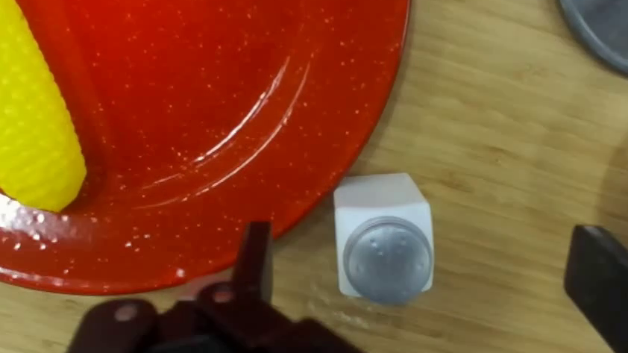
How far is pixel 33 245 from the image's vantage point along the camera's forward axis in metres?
0.240

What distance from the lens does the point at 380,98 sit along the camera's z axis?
0.225m

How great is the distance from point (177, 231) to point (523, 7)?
0.182 metres

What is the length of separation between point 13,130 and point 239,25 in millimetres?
98

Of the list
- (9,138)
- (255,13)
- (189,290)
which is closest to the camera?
(9,138)

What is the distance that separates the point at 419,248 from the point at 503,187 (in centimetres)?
9.2

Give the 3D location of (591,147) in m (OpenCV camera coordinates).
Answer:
(0.130, -0.014, 0.255)

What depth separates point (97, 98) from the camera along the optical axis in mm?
242

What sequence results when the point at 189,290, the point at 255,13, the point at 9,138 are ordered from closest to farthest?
the point at 9,138 < the point at 255,13 < the point at 189,290

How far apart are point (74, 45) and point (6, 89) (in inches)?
1.64

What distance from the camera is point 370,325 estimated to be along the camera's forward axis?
277 mm

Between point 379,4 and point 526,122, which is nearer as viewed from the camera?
point 379,4

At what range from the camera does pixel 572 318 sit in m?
0.277

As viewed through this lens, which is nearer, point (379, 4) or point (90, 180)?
point (379, 4)

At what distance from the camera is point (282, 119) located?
24.1 cm

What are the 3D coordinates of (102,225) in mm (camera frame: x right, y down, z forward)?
(-94, 22, 245)

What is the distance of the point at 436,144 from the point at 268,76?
0.084 meters

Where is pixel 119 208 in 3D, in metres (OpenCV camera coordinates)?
(-0.087, 0.014, 0.247)

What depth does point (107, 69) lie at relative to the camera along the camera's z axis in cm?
23.9

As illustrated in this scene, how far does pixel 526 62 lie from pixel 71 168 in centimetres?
20.2

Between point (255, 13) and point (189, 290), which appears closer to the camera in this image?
point (255, 13)

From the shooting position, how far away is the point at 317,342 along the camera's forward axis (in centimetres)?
9.3

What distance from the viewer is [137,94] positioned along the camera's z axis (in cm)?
24.2
